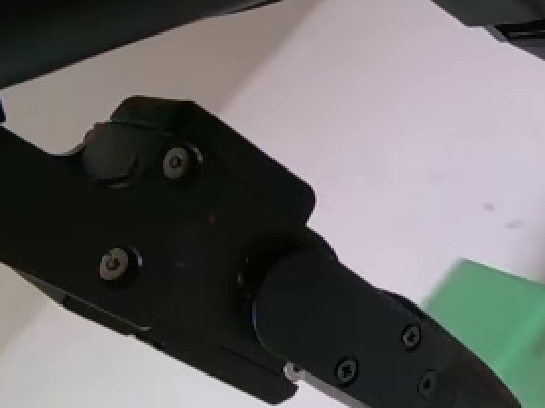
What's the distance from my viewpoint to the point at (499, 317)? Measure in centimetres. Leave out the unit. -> 20.4
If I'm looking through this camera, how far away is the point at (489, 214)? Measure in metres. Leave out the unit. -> 0.337
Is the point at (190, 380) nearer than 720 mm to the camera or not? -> Yes.
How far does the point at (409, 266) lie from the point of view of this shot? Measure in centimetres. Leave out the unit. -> 35.2
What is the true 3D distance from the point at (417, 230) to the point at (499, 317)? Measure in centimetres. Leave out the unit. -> 16.7
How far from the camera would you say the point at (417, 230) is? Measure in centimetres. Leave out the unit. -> 37.0
